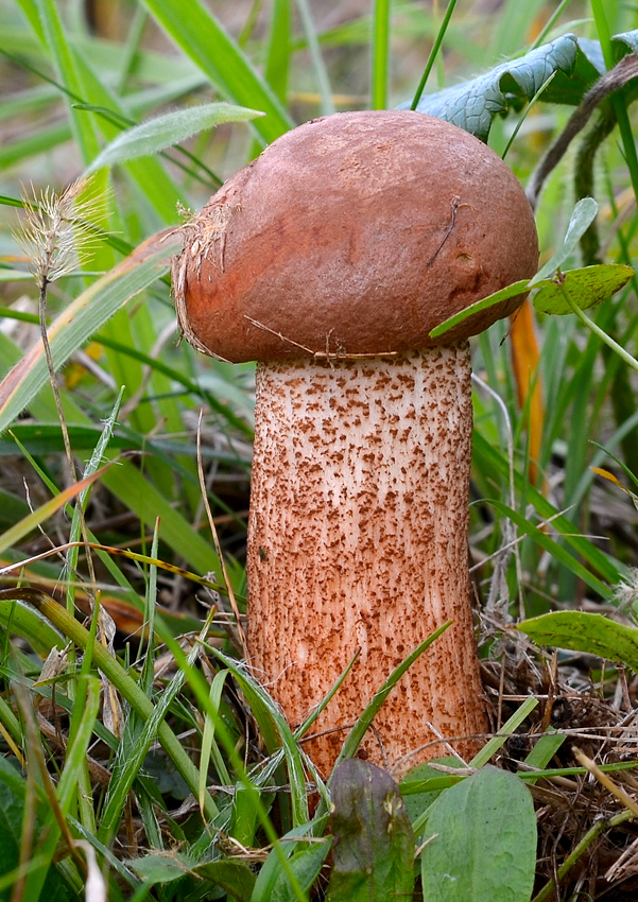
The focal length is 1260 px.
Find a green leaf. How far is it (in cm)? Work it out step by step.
Location: (168, 131)
Edges: (87, 171), (255, 109)
Span in the image = sqrt((255 - 87)**2 + (171 - 109)**2) = 179 px
True span ~ 3.9 cm
Depth = focal length * true span / span in the image = 1260 * 3.9 / 179 = 27.5 cm
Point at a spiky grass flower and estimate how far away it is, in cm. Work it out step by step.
Location: (55, 258)
Edges: (49, 188), (100, 627)
Span in the image = sqrt((100 - 49)**2 + (627 - 188)**2) = 442 px
True span ~ 8.9 cm
Depth = focal length * true span / span in the image = 1260 * 8.9 / 442 = 25.4 cm
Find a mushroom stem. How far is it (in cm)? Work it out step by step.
Location: (365, 545)
Edges: (356, 361), (378, 762)
Span in the image = sqrt((378 - 356)**2 + (762 - 361)**2) = 402 px
True span ~ 8.1 cm
Depth = focal length * true span / span in the image = 1260 * 8.1 / 402 = 25.4 cm
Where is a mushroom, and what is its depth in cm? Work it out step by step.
Location: (359, 408)
Edges: (354, 116), (369, 758)
Span in the image = sqrt((369 - 354)**2 + (758 - 116)**2) = 642 px
True span ~ 12.8 cm
Depth = focal length * true span / span in the image = 1260 * 12.8 / 642 = 25.1 cm
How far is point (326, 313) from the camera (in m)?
0.233
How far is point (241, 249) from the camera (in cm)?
23.9
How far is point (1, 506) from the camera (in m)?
0.323
